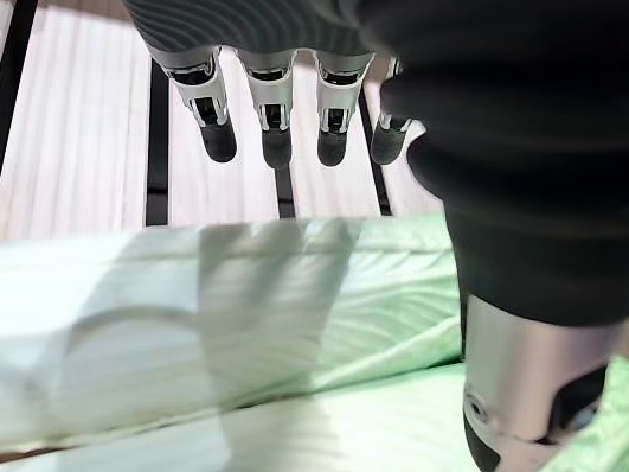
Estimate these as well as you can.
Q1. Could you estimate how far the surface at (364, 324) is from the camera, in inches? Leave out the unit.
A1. 5.9

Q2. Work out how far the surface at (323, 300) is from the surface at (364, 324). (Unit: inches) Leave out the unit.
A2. 0.8

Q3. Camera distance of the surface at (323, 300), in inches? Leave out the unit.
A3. 5.7

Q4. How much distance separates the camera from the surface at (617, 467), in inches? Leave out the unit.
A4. 5.5

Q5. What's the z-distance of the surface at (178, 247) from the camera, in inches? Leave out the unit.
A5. 5.4

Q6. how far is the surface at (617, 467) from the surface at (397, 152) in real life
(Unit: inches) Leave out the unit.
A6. 5.8

